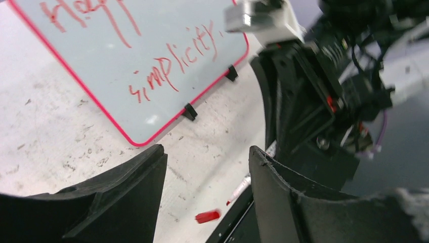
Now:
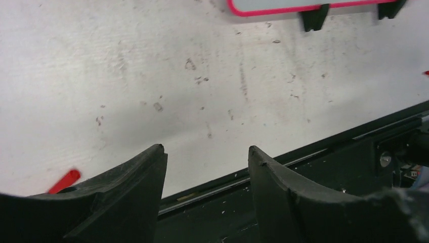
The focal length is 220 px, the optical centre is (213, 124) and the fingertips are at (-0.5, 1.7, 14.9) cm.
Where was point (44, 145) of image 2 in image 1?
out of view
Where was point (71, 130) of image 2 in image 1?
out of view
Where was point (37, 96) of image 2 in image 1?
out of view
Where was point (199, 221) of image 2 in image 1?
out of view
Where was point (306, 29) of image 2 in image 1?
[192, 119]
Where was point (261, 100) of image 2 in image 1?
[196, 174]
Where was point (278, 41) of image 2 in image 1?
[182, 137]
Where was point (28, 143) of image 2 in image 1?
out of view
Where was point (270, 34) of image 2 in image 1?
[174, 137]
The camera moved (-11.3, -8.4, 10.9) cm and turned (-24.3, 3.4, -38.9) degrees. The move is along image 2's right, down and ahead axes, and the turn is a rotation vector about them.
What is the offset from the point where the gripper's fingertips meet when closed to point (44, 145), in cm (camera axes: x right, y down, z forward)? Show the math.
Same point in image 1: out of view, so can't triangulate
Depth ≈ 21.1 cm
Right of the camera ≈ -16.4 cm
Down from the camera ≈ 2.1 cm
Offset = (right, down, depth) - fingertips = (-16.4, 2.1, 21.1) - (-0.5, 1.7, 14.9) = (-15.9, 0.4, 6.2) cm
Between the fingers? no
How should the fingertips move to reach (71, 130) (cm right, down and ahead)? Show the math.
Same point in image 1: out of view, so can't triangulate
Depth ≈ 21.7 cm
Right of the camera ≈ -14.2 cm
Down from the camera ≈ 0.7 cm
Offset = (right, down, depth) - fingertips = (-14.2, 0.7, 21.7) - (-0.5, 1.7, 14.9) = (-13.7, -1.0, 6.8) cm
Between the fingers? no
